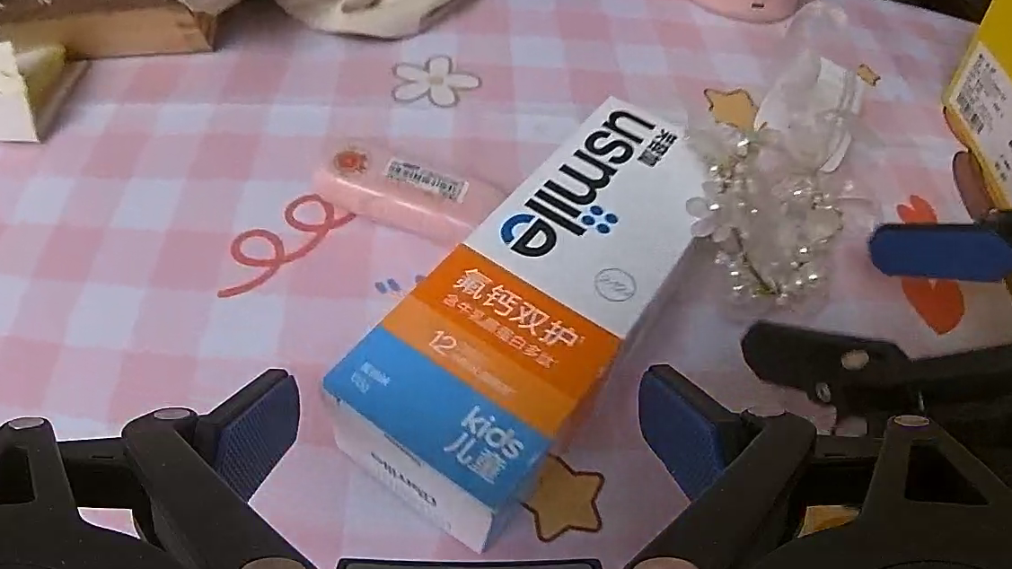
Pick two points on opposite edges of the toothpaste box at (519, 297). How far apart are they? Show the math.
Physical size ≈ 5.2 cm
Edges: (457, 247), (609, 368)
Size in pixels = √((609 - 457)² + (368 - 247)²) = 194 px
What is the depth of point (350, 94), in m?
0.287
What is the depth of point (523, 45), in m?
0.317
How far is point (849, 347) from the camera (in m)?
0.143
